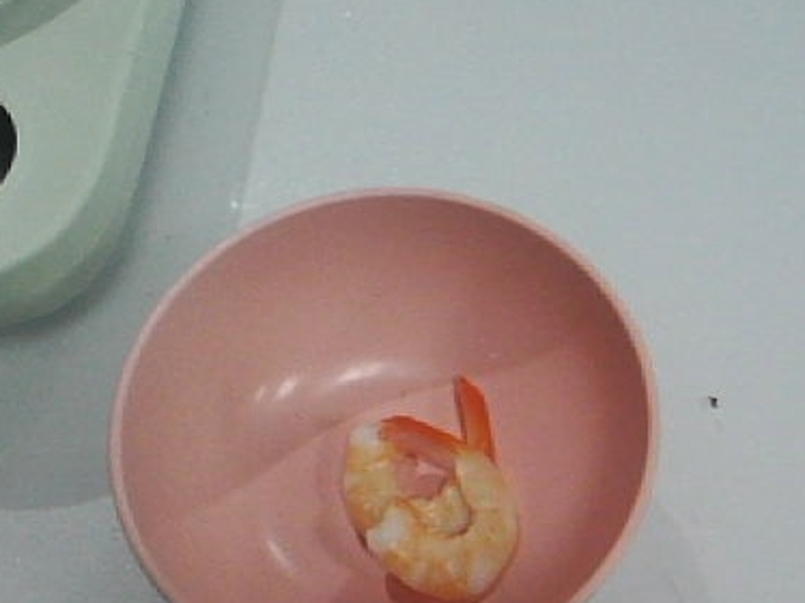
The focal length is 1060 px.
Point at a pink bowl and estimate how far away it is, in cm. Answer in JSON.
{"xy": [341, 313], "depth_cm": 31.3}
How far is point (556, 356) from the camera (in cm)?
30.6
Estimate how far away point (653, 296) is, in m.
0.346
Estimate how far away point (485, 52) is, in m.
0.393
